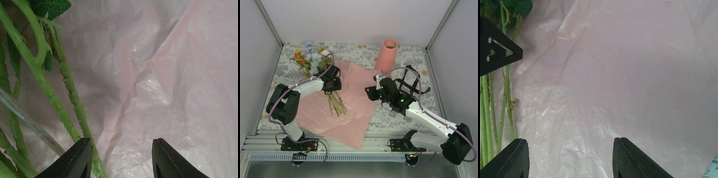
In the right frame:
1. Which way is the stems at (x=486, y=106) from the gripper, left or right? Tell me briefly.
Compared with the jaws, the stems at (x=486, y=106) is off to the left.
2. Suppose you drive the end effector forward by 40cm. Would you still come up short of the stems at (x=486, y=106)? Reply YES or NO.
NO
